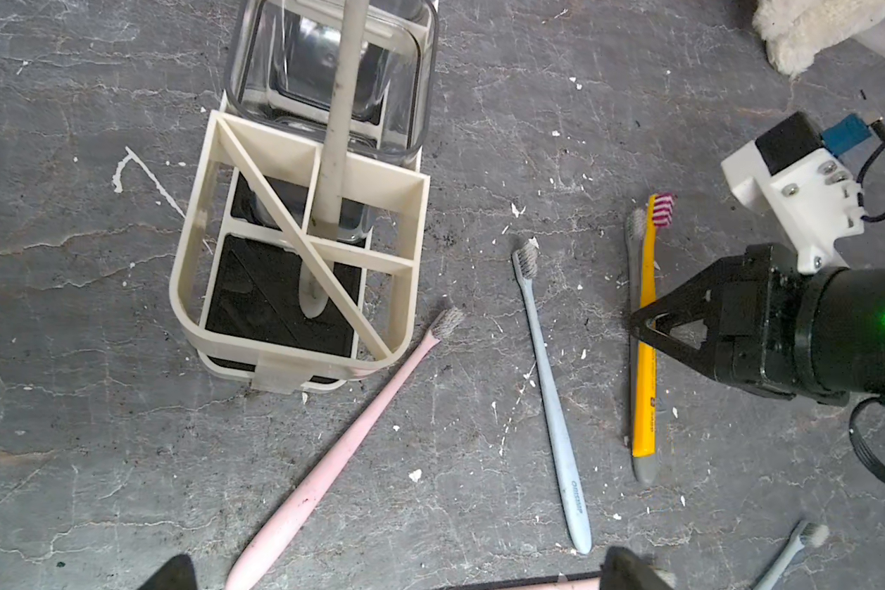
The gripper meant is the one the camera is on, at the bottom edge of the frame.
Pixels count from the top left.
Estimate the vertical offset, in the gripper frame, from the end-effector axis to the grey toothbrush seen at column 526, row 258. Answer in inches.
0.8 inches down

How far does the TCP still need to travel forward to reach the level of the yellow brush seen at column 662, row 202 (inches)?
12.3 inches

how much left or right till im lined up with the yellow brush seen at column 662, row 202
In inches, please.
8.2 inches right

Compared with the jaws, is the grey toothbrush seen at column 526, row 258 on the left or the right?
Right

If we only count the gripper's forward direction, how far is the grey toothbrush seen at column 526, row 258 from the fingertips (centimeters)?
23.6 centimeters

